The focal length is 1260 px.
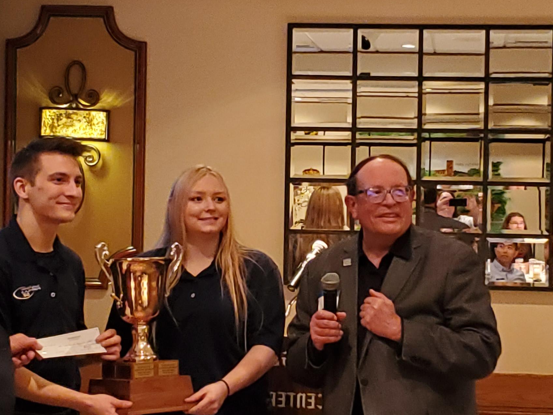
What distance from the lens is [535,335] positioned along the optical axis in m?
5.24

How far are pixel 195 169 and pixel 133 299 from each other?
15.8 inches

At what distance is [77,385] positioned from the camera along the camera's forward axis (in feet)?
11.1

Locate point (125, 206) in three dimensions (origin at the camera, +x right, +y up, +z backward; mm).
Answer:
(-649, 4, -5437)

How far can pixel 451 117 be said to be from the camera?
528 centimetres

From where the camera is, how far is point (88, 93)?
5.44 m

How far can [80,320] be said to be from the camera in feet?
11.3

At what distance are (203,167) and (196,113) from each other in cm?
190

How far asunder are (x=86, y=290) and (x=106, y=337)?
6.62 ft

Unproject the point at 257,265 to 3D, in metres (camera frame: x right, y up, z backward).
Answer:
(-0.05, -0.16, -3.49)

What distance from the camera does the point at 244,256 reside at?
11.4 feet

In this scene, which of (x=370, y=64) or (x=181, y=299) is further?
(x=370, y=64)

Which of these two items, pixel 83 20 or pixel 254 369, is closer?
pixel 254 369

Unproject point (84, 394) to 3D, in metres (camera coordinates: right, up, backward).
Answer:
(-0.49, -0.48, -3.23)

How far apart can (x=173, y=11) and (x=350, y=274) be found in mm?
2227

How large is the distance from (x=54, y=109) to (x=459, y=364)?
8.82ft

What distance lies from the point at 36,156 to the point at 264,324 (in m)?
0.77

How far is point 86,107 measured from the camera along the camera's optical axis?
5444 millimetres

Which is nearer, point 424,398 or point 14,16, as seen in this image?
point 424,398

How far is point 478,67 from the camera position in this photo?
5275 millimetres

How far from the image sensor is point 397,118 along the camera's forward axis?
5295mm
